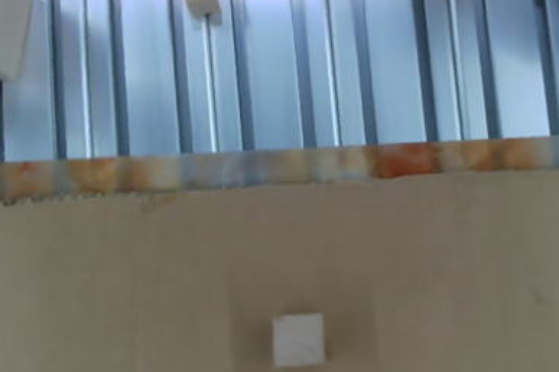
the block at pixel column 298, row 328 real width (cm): 2.8
